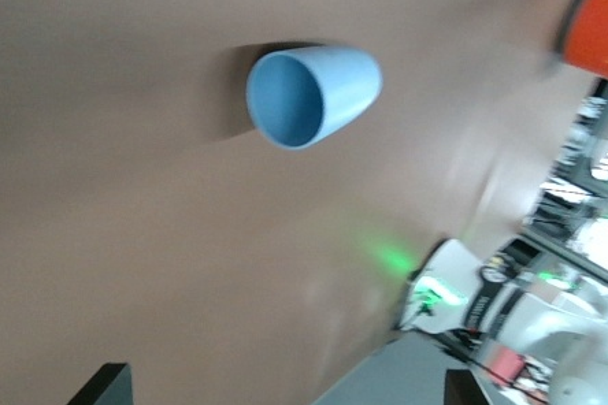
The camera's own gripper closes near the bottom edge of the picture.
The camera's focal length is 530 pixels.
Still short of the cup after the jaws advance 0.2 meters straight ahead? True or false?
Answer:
True.
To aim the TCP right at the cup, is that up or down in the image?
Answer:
It has to go up to point at the cup.
